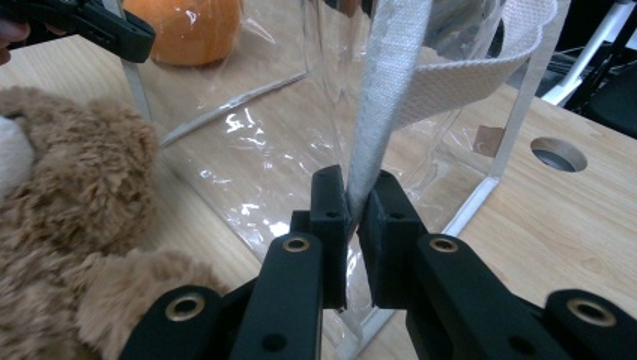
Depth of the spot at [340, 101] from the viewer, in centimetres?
36.0 centimetres
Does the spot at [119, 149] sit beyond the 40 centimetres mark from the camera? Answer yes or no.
no
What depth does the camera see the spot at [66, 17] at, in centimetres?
19.6 centimetres
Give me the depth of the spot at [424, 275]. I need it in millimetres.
68 millimetres
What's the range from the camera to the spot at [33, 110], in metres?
0.170 metres
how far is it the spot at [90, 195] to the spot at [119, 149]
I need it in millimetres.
36 millimetres
